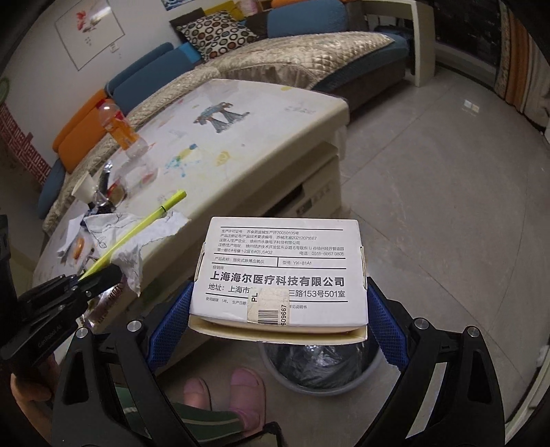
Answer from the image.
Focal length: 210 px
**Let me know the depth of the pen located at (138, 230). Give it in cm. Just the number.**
15.7

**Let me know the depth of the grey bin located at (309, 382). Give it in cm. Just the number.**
31.2

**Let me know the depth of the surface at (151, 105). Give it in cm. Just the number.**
102.5

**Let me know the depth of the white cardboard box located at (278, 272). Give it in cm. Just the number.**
10.2

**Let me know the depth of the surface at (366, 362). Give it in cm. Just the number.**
29.9

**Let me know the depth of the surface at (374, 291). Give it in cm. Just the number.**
9.2

